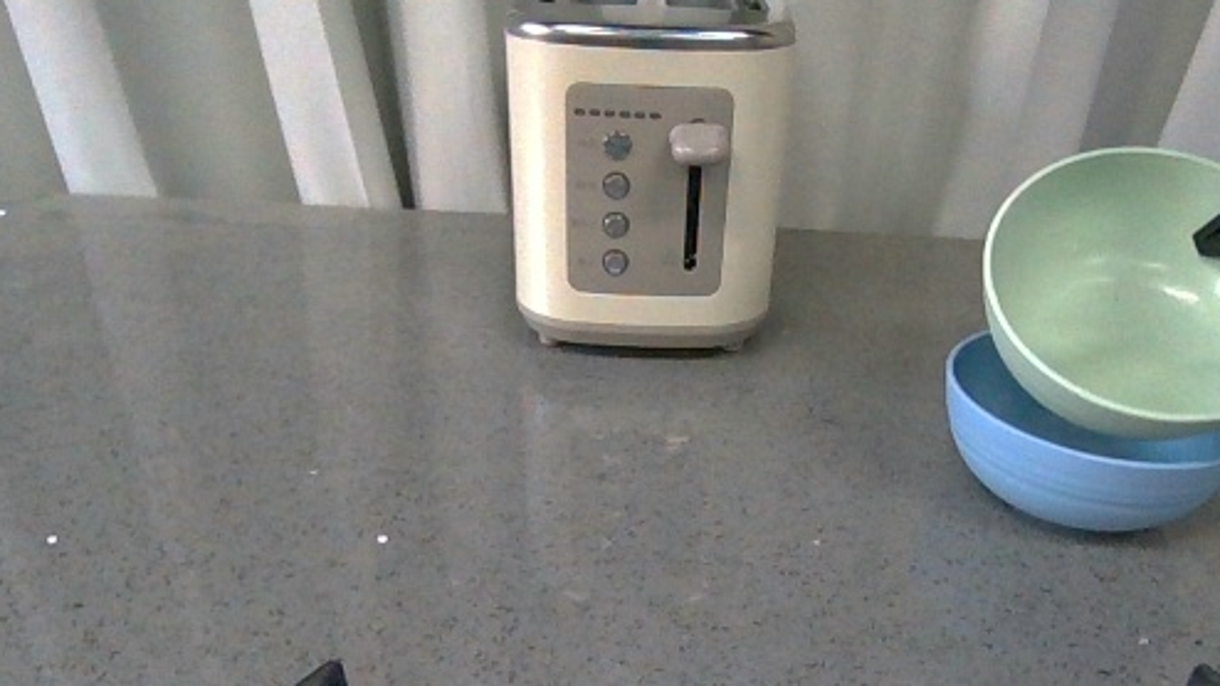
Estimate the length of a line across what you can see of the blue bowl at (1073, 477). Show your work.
Physical span ~ 11.4 cm
Edge pixels: (949, 406), (1215, 490)
Span in pixels = sqrt((1215 - 949)**2 + (490 - 406)**2) = 279 px
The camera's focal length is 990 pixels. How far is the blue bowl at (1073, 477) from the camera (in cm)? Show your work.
Depth = focal length * physical span / span in pixels = 990 * 11.4 / 279 = 40.5 cm
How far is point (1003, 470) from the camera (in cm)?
43.1
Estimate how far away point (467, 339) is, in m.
0.612
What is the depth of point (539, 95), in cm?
50.0
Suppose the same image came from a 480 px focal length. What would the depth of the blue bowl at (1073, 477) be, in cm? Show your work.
Depth = focal length * physical span / span in pixels = 480 * 11.4 / 279 = 19.6 cm
